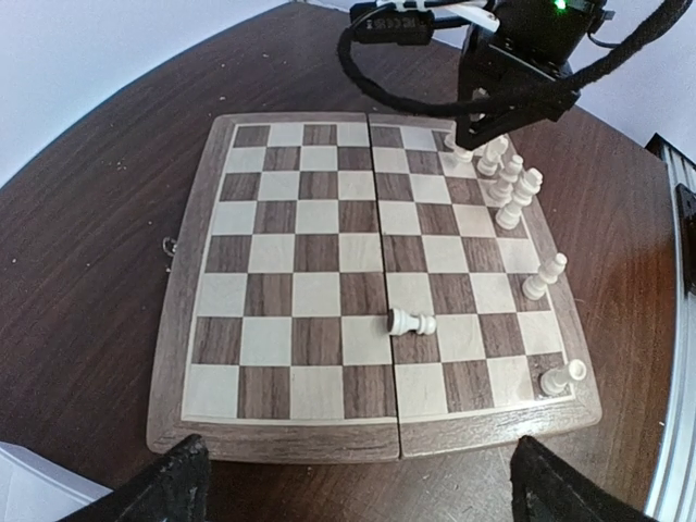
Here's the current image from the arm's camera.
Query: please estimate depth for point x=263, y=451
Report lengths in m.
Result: 0.175
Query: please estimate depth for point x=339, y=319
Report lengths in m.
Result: 0.217
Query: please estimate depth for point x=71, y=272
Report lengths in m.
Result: 0.241
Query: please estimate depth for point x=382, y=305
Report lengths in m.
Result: 0.224
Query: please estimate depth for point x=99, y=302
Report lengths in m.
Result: 0.231
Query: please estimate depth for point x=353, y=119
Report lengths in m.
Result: 0.317
